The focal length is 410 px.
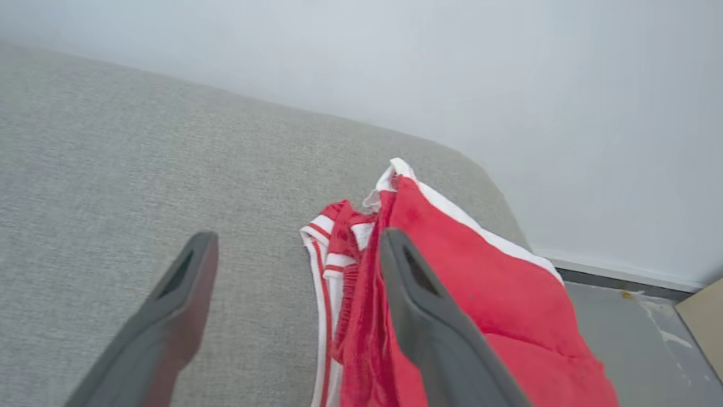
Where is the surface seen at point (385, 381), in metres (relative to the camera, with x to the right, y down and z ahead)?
(0.010, 0.071, 0.161)

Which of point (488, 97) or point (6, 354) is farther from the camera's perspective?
point (488, 97)

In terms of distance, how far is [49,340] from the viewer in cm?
16.7

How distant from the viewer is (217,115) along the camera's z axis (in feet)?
1.124

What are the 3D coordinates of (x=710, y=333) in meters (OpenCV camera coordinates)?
(0.731, 0.273, 0.899)

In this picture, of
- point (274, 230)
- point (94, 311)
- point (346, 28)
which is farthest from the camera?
point (346, 28)

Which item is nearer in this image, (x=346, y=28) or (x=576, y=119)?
(x=346, y=28)

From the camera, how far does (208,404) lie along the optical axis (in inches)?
6.99

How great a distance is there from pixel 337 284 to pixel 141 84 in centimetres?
25.2

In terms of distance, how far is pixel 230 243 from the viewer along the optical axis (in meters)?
0.243

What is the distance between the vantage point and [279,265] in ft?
0.807

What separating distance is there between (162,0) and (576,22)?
1.587ft

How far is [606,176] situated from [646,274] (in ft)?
1.108

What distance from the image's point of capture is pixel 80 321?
178 millimetres

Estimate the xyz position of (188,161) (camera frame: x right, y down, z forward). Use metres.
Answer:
(-0.123, -0.031, 0.281)

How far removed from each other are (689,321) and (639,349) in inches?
7.91

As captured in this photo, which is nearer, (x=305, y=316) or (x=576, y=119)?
(x=305, y=316)

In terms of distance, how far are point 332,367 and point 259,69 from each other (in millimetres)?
413

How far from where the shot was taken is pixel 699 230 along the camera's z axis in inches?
32.30

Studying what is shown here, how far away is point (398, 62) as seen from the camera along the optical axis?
0.532 metres

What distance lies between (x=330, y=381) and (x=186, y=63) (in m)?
0.443

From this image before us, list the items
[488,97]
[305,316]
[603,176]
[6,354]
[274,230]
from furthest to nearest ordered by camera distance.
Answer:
[603,176] > [488,97] > [274,230] > [305,316] > [6,354]

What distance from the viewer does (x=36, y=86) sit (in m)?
0.285
